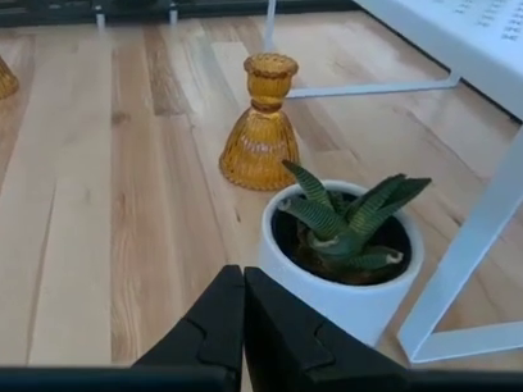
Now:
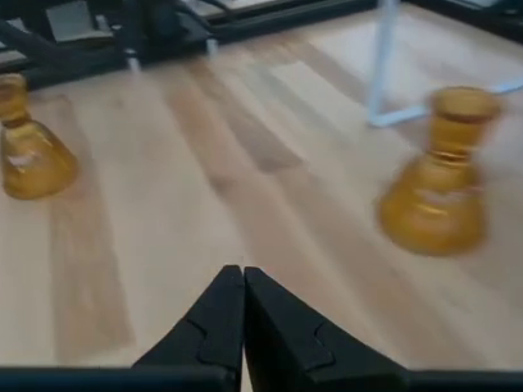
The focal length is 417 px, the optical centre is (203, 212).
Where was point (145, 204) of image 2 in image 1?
[54, 122]
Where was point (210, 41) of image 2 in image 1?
[173, 12]
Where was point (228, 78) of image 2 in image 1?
[173, 44]
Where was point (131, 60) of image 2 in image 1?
[99, 16]
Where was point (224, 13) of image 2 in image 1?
out of view
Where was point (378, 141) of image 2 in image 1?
hidden
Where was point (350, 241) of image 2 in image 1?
[191, 171]
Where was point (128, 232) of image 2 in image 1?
[30, 138]
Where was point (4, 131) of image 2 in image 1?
out of view
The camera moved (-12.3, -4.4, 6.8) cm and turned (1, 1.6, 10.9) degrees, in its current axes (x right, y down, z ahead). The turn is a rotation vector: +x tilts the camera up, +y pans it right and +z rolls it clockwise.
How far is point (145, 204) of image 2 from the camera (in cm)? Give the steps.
Same point in image 1: (54, 122)
Lens distortion: small
Corrected for the turn = (54, 122) rotated by (-1, -1.6, -10.9) degrees = (27, 160)
Shift in x = 27 - 145 = -118 px
Pixels from centre = 27 - 203 = -176 px
Depth = (focal length × move right - pixels from centre × move ahead) / shift = (417 × (-12.3) - (-176) × 6.8) / (-118) = (-5129.1 - (-1196.8)) / (-118) = -3932.3 / (-118) = 33.3 cm
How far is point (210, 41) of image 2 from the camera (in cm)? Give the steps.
Same point in image 1: (173, 12)
Lens distortion: small
Corrected for the turn = (173, 12) rotated by (-1, -1.6, -10.9) degrees = (125, 30)
Shift in x = 125 - 210 = -85 px
Pixels from centre = 125 - 203 = -78 px
Depth = (focal length × move right - pixels from centre × move ahead) / shift = (417 × (-12.3) - (-78) × 6.8) / (-85) = (-5129.1 - (-530.4)) / (-85) = -4598.7 / (-85) = 54.1 cm
